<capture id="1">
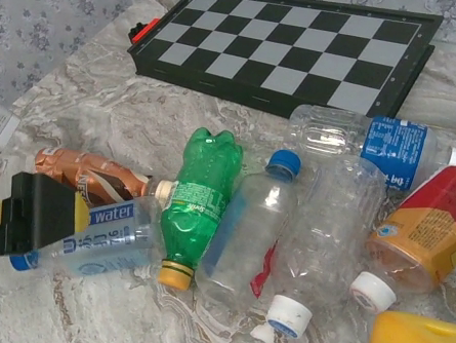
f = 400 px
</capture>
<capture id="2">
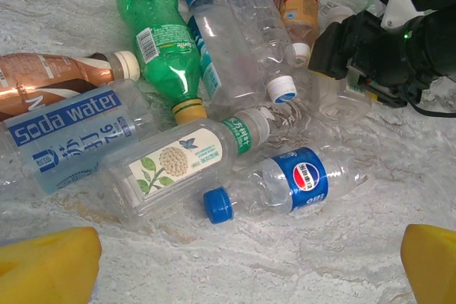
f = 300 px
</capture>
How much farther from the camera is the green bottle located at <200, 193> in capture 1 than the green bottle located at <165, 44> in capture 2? 3.6 inches
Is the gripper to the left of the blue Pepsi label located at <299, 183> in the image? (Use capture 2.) Yes
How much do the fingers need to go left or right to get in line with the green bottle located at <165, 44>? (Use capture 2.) Left by 3.1 inches
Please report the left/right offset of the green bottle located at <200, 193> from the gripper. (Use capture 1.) Right by 1.1 inches
